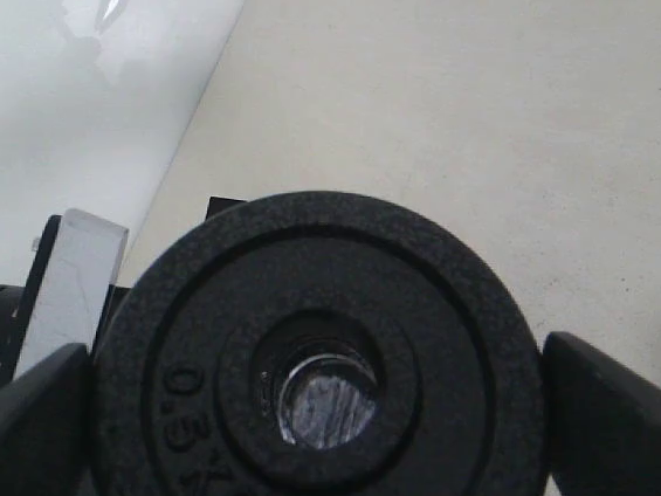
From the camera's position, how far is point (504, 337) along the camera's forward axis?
0.376ft

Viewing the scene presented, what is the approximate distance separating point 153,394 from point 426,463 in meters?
0.054

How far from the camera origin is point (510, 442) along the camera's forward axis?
0.110 meters

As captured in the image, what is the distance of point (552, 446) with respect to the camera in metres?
0.113

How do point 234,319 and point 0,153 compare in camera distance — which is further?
point 0,153

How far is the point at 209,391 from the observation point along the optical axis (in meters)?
0.114

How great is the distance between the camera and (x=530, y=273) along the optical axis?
0.371m

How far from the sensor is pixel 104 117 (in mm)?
691

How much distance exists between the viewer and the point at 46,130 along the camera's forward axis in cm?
65.8

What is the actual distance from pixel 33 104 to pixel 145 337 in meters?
0.630

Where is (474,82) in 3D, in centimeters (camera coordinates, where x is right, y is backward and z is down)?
(11.4, -45.8, -13.2)

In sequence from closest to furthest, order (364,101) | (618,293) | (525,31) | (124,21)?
(618,293)
(525,31)
(364,101)
(124,21)

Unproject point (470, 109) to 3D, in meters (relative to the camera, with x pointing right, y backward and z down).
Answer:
(0.110, -0.452, -0.109)

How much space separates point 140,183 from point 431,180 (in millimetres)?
441

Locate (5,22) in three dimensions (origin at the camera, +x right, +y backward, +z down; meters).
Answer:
(-0.340, -0.592, -0.236)

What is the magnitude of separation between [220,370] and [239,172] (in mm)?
584

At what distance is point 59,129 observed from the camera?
0.665m

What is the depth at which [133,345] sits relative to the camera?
0.112 meters

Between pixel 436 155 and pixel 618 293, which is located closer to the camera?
pixel 618 293

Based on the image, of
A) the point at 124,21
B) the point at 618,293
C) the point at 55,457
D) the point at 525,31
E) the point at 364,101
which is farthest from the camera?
the point at 124,21

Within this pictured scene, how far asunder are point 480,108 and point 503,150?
4.8 cm

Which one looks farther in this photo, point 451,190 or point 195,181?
point 195,181

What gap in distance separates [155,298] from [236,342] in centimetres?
1.9
